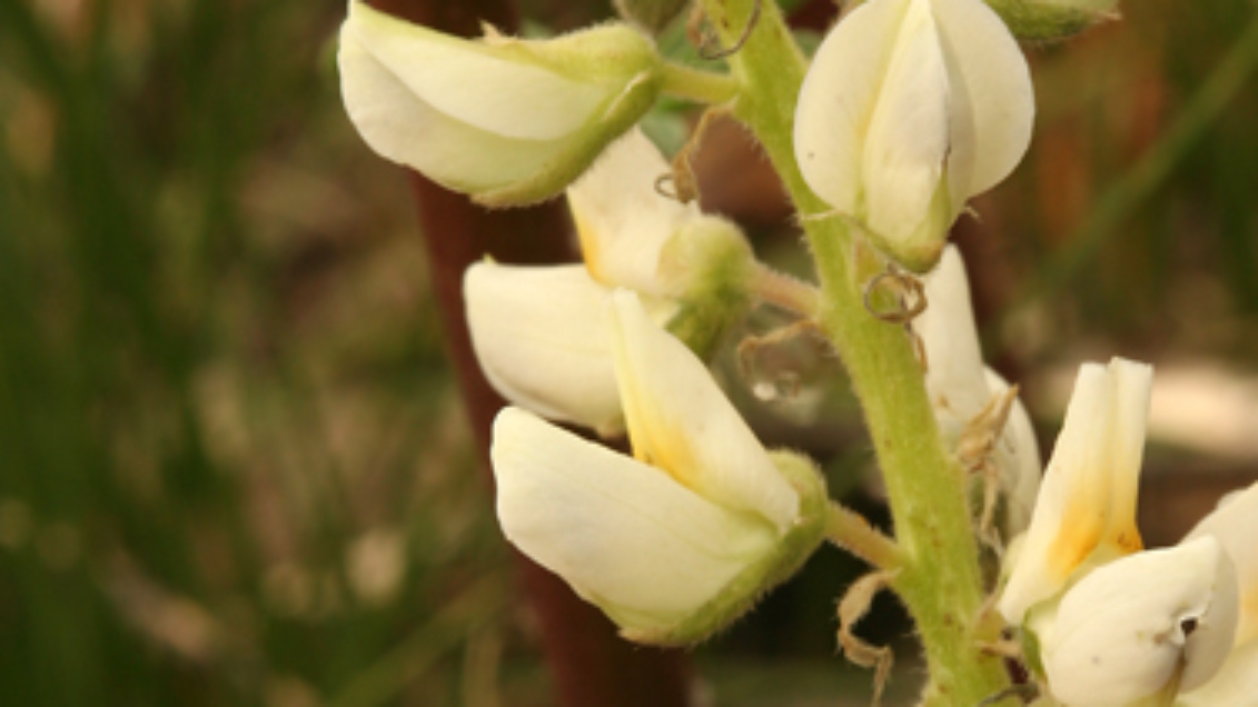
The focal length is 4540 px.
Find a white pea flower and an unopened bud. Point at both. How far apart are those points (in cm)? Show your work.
White pea flower: at (659, 495), depth ≈ 22.2 cm
Unopened bud: at (492, 101), depth ≈ 22.2 cm
Gap in the image plane ≈ 2.1 cm
Depth gap = 22.2 - 22.2 = 0.0 cm
Straight-line distance = sqrt(gap in the image plane^2 + depth gap^2) = sqrt(2.1^2 + 0.0^2) = 2.1 cm
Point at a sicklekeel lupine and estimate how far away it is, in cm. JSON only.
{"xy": [735, 515], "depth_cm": 22.5}
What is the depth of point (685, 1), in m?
0.232
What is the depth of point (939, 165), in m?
0.218
